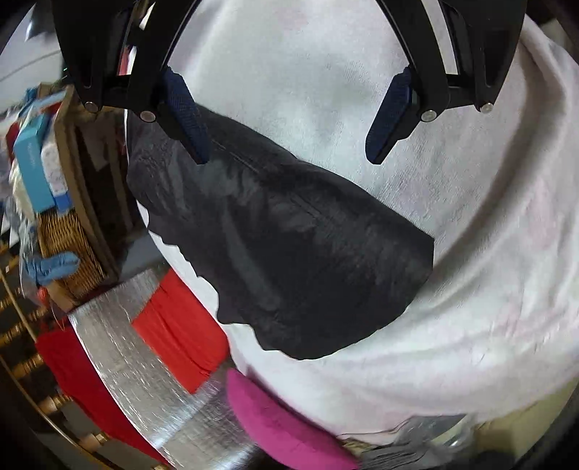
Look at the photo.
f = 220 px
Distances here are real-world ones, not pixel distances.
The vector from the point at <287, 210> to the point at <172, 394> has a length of 96.9 cm.
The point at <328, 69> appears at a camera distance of 15.5 cm.
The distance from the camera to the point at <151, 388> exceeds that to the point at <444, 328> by 41.3 cm.
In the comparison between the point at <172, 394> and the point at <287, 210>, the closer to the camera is the point at <287, 210>.
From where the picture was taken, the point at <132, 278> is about 90.5 cm away.
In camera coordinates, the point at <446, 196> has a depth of 14.2 cm.
